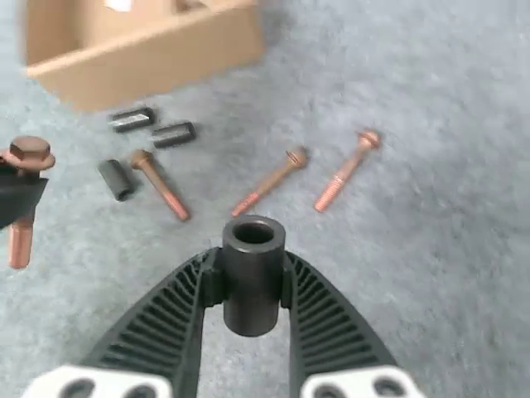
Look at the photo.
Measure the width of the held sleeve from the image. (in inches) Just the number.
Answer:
0.7
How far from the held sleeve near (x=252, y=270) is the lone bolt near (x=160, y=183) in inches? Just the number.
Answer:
8.7
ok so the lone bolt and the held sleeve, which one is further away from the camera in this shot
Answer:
lone bolt
